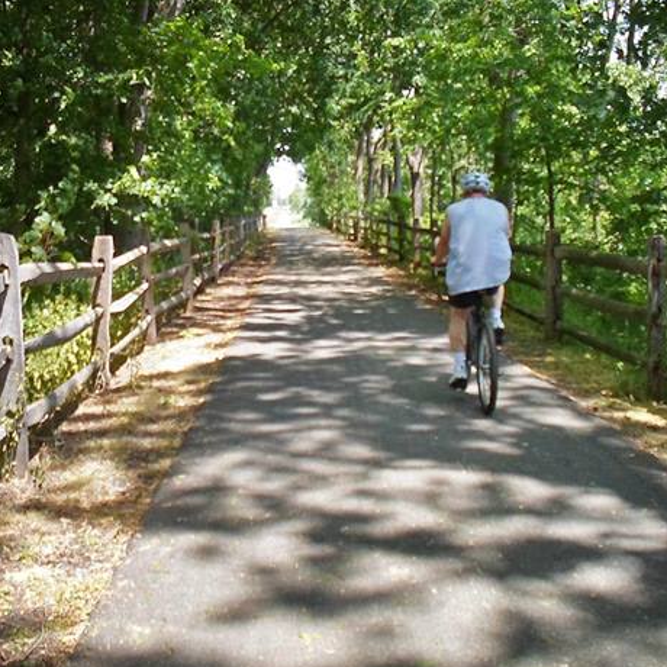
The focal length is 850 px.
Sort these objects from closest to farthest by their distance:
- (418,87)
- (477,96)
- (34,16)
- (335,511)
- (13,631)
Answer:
(13,631) < (335,511) < (34,16) < (477,96) < (418,87)

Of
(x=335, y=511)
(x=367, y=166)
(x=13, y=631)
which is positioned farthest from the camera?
(x=367, y=166)

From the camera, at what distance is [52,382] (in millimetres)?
6945

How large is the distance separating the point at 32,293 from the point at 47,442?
3.57 metres

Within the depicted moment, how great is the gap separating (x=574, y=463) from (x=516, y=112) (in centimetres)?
858

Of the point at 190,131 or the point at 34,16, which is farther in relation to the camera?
the point at 190,131

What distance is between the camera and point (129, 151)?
33.7ft

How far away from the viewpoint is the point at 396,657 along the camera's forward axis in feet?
10.3

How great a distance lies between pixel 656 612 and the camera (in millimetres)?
3464

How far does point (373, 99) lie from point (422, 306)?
6758 millimetres

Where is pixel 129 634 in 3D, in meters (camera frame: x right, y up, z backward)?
(-0.80, -1.18, -3.36)

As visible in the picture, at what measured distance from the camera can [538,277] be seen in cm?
1238

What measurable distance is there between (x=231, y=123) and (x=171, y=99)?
47.8 inches

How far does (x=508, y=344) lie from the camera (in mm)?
10597

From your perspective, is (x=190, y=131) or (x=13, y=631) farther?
(x=190, y=131)

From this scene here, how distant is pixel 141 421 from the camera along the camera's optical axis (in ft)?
22.2

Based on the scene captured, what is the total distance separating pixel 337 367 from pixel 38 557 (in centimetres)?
496

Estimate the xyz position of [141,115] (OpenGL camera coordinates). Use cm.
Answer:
(-238, 271, -1071)

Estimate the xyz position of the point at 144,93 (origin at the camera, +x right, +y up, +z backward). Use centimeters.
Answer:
(-235, 299, -1074)

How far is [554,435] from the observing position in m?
6.15

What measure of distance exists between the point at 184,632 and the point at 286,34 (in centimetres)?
1859

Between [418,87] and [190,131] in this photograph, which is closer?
[190,131]

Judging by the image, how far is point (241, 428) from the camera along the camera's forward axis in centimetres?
641
